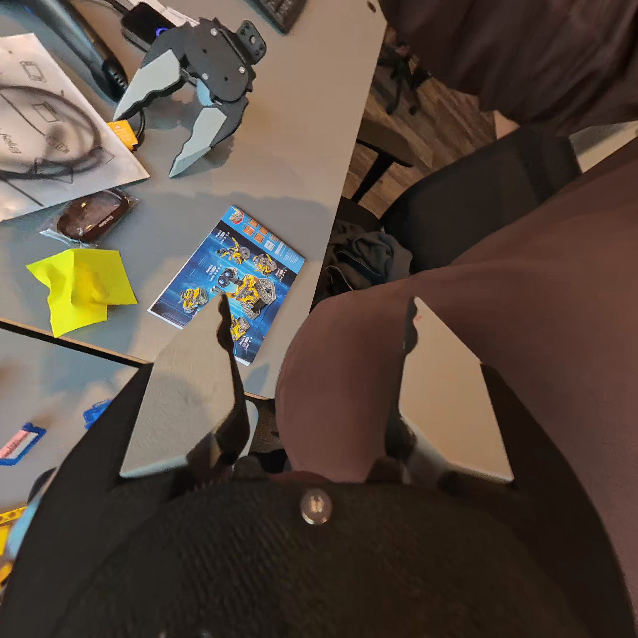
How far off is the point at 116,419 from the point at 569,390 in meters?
0.211

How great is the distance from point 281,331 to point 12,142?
0.318 meters

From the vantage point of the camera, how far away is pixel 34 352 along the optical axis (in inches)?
11.52

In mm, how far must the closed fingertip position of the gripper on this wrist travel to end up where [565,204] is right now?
199

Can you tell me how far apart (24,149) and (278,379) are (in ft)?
1.114

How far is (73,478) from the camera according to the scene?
0.057 metres

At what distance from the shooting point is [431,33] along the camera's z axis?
21.1 centimetres

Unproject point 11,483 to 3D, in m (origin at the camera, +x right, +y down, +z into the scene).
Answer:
(-0.302, 0.162, 0.262)

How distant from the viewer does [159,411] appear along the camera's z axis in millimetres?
71

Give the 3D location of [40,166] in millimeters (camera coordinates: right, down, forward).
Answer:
(-269, -148, 259)

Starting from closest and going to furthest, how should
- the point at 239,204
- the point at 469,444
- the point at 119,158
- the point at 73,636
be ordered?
the point at 73,636 → the point at 469,444 → the point at 119,158 → the point at 239,204

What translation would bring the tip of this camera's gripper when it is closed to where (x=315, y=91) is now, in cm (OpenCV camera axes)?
(-0.8, -45.0, 39.6)

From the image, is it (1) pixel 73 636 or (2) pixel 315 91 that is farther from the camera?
(2) pixel 315 91

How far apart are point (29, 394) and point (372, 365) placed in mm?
360

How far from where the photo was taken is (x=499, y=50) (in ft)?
0.637

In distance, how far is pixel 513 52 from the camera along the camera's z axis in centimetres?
19.2

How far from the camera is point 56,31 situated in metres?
0.283

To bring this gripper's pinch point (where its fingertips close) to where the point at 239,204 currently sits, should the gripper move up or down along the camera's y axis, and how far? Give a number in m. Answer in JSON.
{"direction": "up", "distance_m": 0.151}

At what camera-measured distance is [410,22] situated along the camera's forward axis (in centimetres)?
20.9

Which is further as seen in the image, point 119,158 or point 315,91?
point 315,91

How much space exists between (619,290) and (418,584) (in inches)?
7.77

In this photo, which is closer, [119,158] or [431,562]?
[431,562]

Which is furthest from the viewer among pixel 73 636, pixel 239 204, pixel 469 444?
pixel 239 204

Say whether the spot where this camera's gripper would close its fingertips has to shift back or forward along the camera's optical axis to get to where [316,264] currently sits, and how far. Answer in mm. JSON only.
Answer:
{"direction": "forward", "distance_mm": 281}

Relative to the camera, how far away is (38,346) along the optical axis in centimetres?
29.5

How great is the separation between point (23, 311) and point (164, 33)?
1.044 ft

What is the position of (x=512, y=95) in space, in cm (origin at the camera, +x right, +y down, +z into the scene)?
(15.6, -18.1, 21.6)
